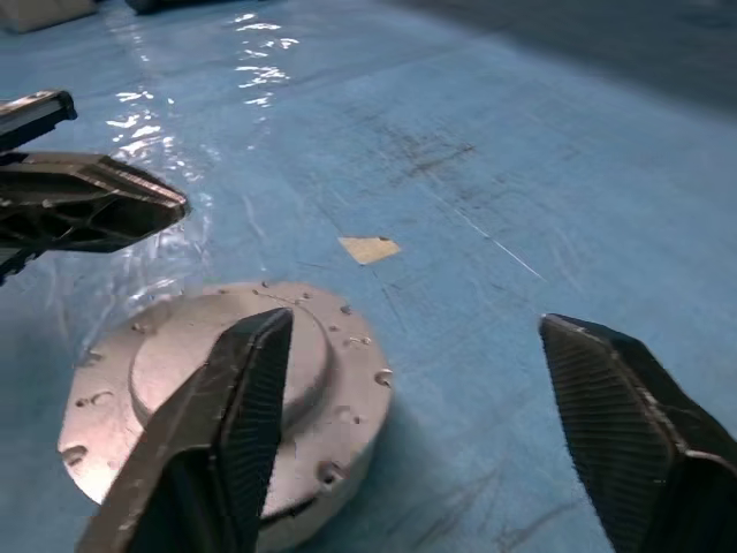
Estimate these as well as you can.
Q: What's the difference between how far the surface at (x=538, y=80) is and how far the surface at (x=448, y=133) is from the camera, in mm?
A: 53
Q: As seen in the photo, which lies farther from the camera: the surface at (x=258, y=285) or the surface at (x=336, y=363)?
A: surface at (x=258, y=285)
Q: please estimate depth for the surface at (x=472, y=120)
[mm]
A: 333
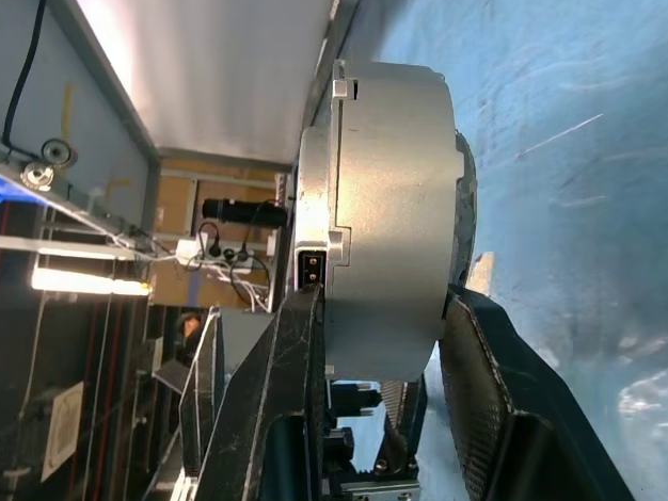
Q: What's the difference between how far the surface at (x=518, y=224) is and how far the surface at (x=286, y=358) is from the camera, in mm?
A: 120
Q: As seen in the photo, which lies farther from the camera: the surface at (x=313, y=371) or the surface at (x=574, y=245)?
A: surface at (x=574, y=245)
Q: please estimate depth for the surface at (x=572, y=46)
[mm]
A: 170
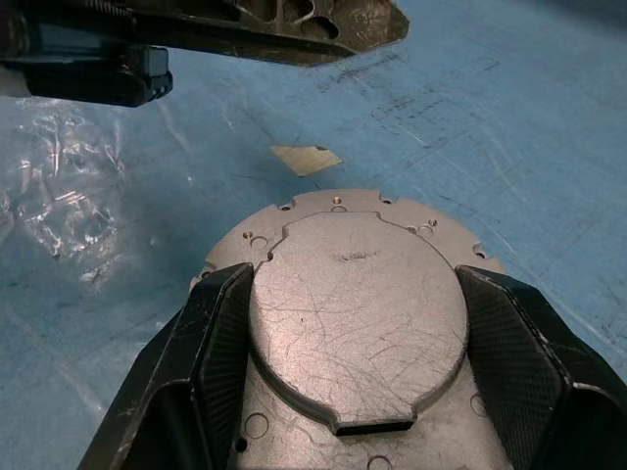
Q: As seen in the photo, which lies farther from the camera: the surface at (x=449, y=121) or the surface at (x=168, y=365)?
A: surface at (x=449, y=121)
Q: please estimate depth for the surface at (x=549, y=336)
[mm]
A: 67
